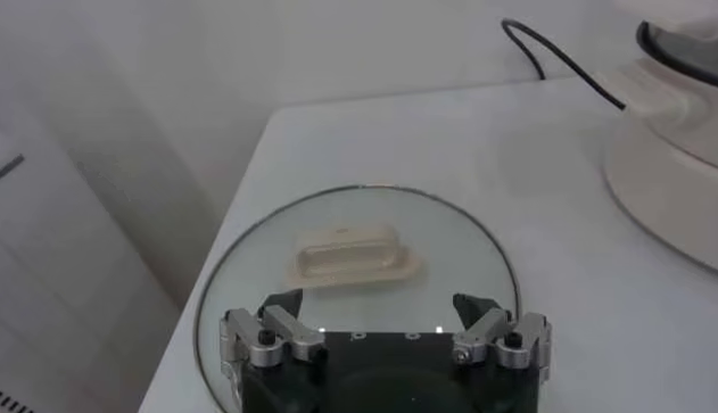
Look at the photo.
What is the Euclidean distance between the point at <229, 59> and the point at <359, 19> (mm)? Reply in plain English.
Roughly 219 mm.

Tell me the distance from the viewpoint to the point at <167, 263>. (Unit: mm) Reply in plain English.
Roughly 927 mm.

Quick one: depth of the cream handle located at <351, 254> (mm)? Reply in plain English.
311 mm, roughly.

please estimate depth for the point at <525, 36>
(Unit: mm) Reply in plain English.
I'd estimate 584 mm.

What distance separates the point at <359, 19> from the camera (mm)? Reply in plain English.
Around 571 mm.

